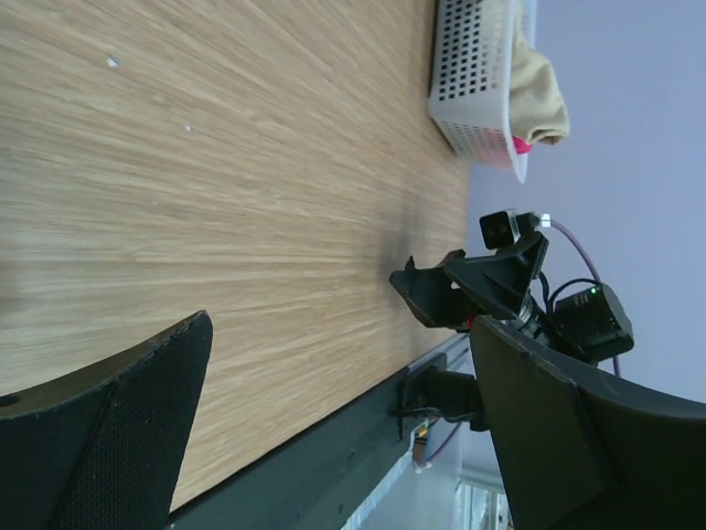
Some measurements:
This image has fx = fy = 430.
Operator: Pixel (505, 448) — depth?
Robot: 11.7 cm
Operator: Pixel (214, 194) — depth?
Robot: 22.5 cm
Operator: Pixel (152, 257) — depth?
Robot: 19.4 cm
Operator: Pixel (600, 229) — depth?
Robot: 76.1 cm
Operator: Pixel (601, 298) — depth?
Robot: 41.2 cm
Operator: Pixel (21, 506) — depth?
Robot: 6.3 cm
